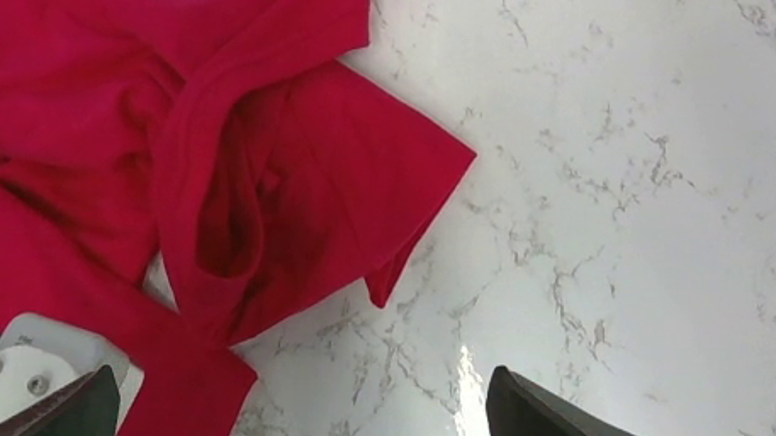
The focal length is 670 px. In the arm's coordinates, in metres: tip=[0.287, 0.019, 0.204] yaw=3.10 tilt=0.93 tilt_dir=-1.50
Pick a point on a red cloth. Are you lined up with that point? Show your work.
Red cloth: at (60, 111)
Where the gripper would land, going straight down: (358, 358)
Offset right in the image: about -0.139 m
Offset up in the image: about 0.121 m
Image right, in the arm's axes = (cos(yaw), sin(yaw)) = (cos(3.10), sin(3.10)) = (-0.999, 0.042)
Image up, in the arm's axes = (-sin(yaw), cos(yaw)) = (-0.042, -0.999)
Move = offset right * image right + offset up * image up = -0.139 * (-0.999, 0.042) + 0.121 * (-0.042, -0.999) = (0.134, -0.127) m
Goal = tip + move = (0.287, 0.019) + (0.134, -0.127) = (0.421, -0.108) m
Distance to move = sqrt(0.134^2 + (-0.127)^2) = 0.185 m
Lined up (within 0.02 m)? 0.185 >= 0.02, so no
